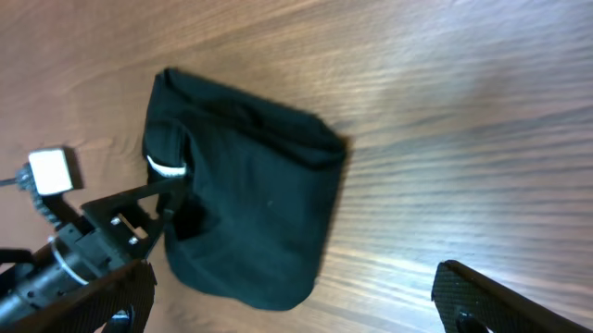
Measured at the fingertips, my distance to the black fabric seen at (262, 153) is twenty centimetres.
